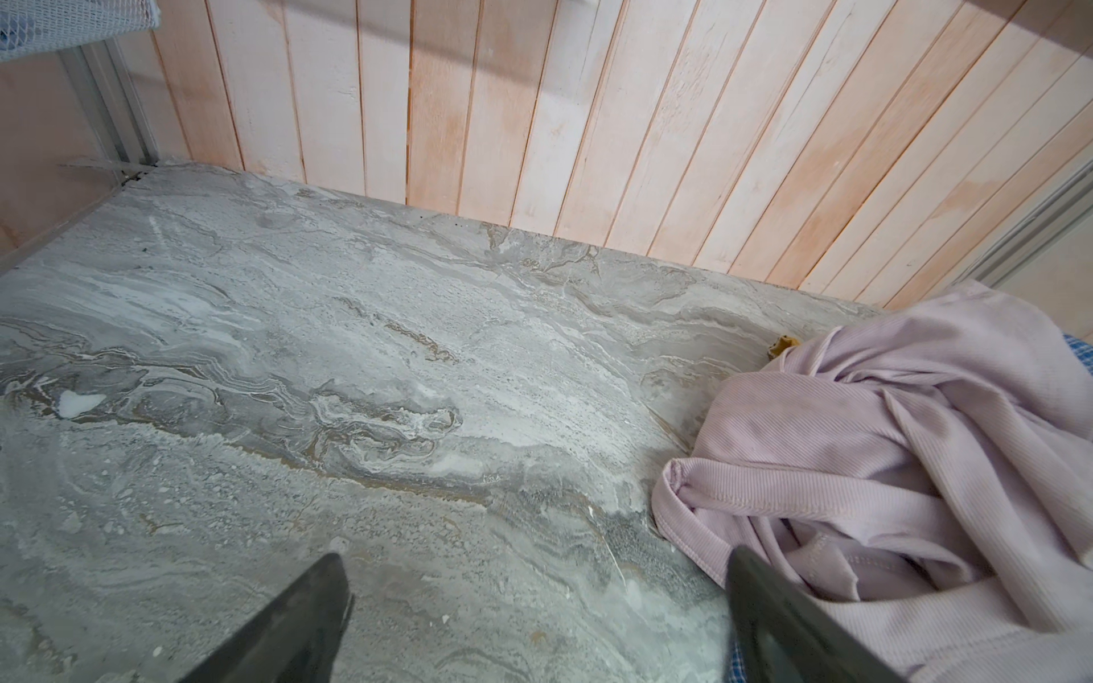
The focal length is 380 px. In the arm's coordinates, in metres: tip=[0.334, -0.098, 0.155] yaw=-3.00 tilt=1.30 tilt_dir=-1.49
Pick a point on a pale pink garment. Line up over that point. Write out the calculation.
Pale pink garment: at (888, 450)
Where the gripper would land: below the picture
Error right in the picture: about 0.215 m
Error up in the picture: about 0.088 m
Picture right, in the arm's axes = (cos(yaw), sin(yaw)) = (cos(-3.00), sin(-3.00)) = (-0.990, -0.141)
Picture up, in the arm's axes = (-sin(yaw), cos(yaw)) = (0.141, -0.990)
Move = error right * picture right + error up * picture up = 0.215 * (-0.990, -0.141) + 0.088 * (0.141, -0.990) = (-0.200, -0.117) m
New position = tip + move = (0.334, -0.098) + (-0.200, -0.117) = (0.134, -0.215) m
Length of the move = sqrt((-0.200)^2 + (-0.117)^2) = 0.232 m
Lined up to begin with (within 0.02 m)? 0.232 >= 0.02, so no
